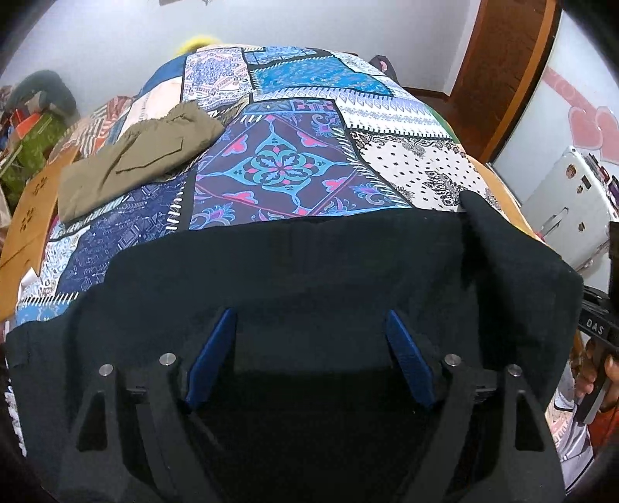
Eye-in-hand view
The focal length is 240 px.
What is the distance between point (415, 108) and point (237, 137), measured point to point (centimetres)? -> 35.3cm
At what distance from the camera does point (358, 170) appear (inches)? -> 10.2in
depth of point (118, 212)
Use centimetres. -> 24.3cm
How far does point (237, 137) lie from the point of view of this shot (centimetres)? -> 26.2cm
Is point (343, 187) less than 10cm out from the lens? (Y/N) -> N
